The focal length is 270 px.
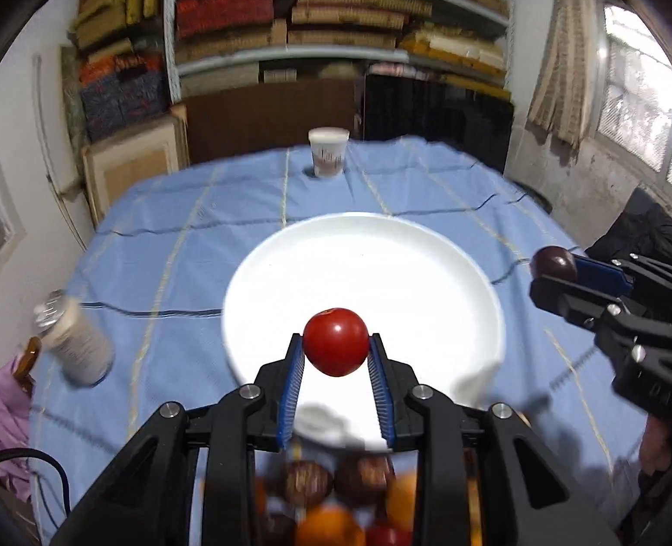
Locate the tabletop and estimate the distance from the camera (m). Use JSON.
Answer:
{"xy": [174, 251], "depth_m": 0.323}

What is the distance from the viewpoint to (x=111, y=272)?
28.2 cm

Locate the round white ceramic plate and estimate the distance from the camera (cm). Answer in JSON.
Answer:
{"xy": [447, 268], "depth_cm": 28.1}

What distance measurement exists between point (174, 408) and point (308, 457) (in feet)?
0.456

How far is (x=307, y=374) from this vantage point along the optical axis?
20.6cm

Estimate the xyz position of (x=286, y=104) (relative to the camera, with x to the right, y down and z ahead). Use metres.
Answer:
(-0.230, -0.795, 1.061)

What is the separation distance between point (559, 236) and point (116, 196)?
169.2 cm

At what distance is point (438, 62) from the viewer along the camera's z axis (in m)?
1.022

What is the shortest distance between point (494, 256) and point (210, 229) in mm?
412

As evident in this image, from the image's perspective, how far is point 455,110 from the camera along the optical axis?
1.136 m

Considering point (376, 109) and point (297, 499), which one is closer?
point (297, 499)

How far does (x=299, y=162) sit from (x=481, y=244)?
394mm

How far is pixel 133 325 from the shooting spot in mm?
232

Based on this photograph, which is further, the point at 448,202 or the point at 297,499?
the point at 448,202

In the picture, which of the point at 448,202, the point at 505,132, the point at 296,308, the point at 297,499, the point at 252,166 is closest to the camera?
the point at 297,499

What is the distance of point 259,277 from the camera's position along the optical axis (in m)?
0.259

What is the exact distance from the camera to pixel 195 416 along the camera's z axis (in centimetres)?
7.0

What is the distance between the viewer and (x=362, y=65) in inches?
42.18

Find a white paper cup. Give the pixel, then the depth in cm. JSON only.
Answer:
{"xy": [329, 152], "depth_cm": 43.1}

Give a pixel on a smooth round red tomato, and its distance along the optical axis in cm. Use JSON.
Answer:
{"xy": [334, 346], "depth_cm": 10.6}

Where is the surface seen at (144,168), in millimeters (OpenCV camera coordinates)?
(-928, -512, 973)
